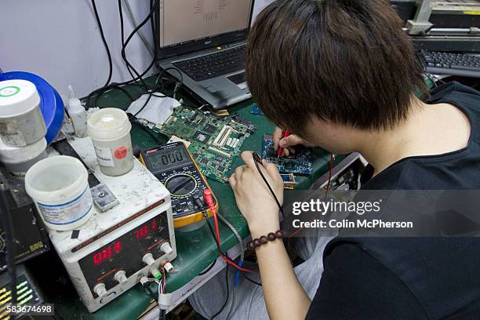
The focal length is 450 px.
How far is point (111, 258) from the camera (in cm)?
77.2
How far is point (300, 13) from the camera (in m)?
0.783
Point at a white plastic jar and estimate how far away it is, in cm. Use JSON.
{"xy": [60, 191], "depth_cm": 68.4}
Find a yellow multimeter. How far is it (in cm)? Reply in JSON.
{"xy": [180, 181], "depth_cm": 91.6}
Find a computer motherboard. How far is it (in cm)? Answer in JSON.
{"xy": [209, 138], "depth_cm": 110.2}
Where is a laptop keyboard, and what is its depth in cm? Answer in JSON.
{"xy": [213, 63], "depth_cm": 132.4}
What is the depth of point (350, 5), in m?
0.780
